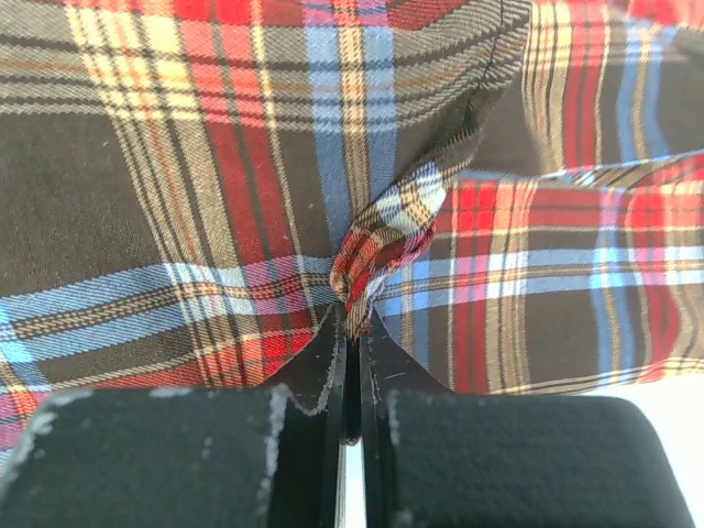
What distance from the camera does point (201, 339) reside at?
0.145 metres

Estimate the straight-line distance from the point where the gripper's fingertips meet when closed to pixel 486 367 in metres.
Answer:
0.069

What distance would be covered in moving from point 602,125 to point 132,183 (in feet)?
0.595

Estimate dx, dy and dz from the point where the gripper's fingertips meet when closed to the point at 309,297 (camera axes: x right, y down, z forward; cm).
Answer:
(-1.5, -0.4, 0.1)

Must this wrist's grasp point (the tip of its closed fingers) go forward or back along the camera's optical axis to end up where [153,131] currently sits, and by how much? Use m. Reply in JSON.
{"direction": "back", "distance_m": 0.025}

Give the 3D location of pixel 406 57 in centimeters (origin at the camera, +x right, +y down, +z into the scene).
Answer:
(1.5, -6.1, 12.9)

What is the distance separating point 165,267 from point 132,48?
0.063 m

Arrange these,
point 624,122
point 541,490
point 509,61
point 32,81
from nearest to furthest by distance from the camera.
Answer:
point 541,490 → point 32,81 → point 509,61 → point 624,122

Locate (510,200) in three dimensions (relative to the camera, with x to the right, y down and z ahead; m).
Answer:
(0.062, -0.024, 0.171)

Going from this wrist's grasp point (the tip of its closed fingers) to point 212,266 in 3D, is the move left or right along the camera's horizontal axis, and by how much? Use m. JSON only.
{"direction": "left", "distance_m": 0.045}

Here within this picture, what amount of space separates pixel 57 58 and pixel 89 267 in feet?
0.190

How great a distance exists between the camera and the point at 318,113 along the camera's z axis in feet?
0.427

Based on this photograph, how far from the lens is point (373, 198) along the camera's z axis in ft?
0.468

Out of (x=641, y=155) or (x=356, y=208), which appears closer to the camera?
(x=356, y=208)

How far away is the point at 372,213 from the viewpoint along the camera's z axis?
142mm

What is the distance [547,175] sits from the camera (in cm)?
17.4

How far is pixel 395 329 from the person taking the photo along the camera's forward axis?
6.34 inches

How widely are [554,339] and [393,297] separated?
82 millimetres

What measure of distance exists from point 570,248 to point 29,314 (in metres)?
0.201

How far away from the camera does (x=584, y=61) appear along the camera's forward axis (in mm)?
172

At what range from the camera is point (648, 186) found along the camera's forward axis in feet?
0.641

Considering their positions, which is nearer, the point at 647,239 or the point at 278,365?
the point at 278,365

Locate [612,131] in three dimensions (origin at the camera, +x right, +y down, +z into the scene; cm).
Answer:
(11.0, -5.5, 18.2)

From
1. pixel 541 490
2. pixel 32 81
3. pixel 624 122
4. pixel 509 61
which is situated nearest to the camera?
pixel 541 490

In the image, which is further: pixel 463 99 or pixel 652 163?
pixel 652 163

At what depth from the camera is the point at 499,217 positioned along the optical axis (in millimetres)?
171

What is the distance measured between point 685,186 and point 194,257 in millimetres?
220
